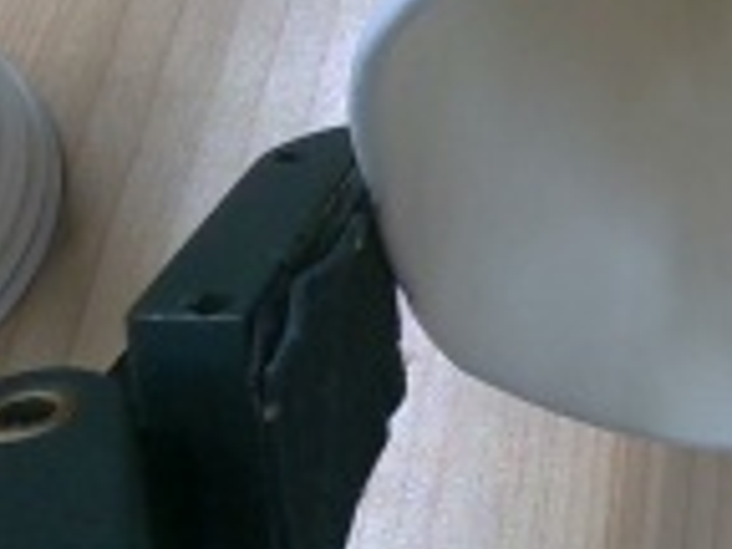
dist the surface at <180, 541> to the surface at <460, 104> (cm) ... 3.6
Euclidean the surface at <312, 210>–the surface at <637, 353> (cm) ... 2.9
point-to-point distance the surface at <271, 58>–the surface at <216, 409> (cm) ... 14.1
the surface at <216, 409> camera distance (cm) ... 7.7
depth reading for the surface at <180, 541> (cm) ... 8.2
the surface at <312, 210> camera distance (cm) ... 8.6
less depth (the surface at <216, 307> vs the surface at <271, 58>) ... surface at <216, 307>
